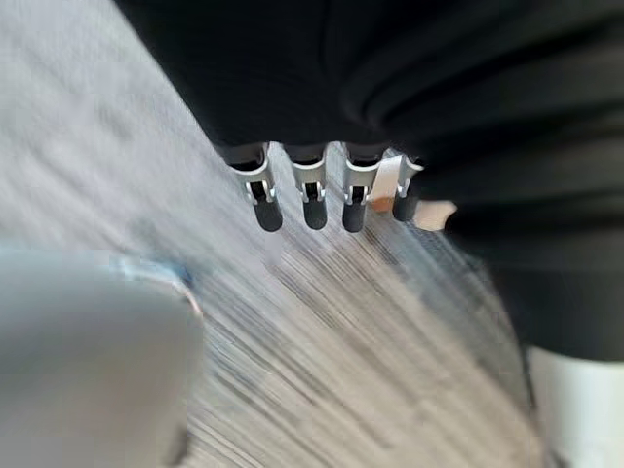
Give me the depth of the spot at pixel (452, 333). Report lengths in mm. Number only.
635

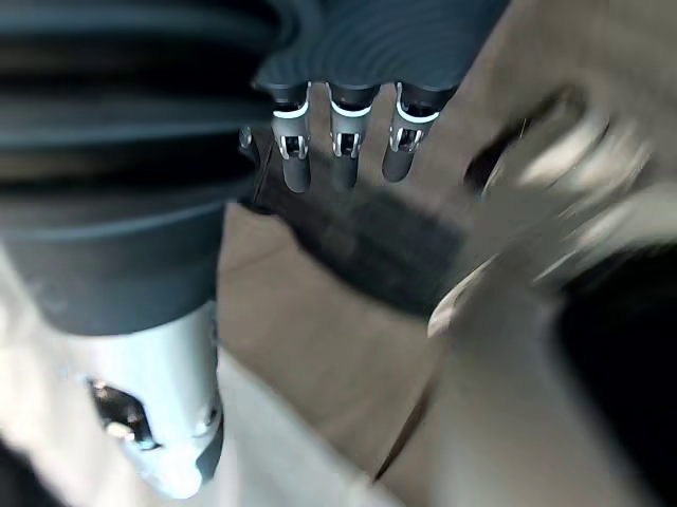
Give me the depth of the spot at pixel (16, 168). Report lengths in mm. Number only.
48

